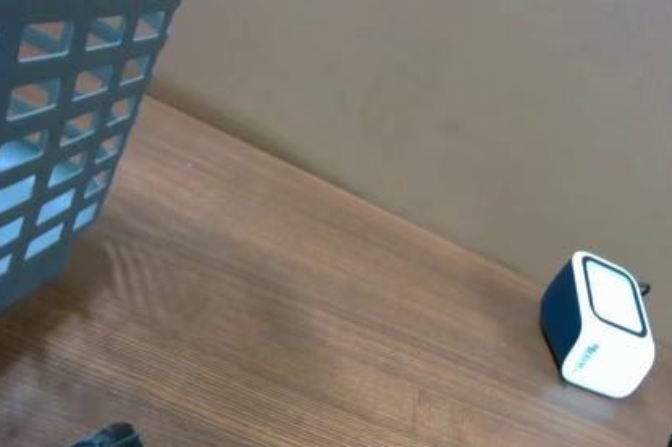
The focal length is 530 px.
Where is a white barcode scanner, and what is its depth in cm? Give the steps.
Position in the image: (595, 326)
Edges: (577, 252), (613, 396)
Apparent span = sqrt((613 - 577)**2 + (396 - 252)**2) = 148 px
True span ~ 14.5 cm
Distance from the camera = focal length * true span / apparent span = 530 * 14.5 / 148 = 51.9 cm
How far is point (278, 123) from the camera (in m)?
0.592
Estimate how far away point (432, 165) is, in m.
0.603
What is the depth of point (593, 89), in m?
0.551
